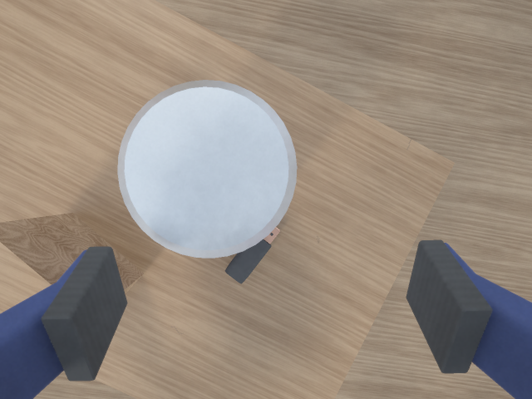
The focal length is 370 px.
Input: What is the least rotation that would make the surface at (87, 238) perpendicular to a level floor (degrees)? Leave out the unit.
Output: 0
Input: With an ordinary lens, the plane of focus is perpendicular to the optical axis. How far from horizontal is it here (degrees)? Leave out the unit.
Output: 4
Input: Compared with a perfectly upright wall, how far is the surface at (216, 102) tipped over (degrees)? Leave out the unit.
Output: 90
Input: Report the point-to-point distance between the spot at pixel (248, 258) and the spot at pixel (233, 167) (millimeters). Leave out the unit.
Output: 116
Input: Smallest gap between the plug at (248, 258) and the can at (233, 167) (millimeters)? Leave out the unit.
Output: 5
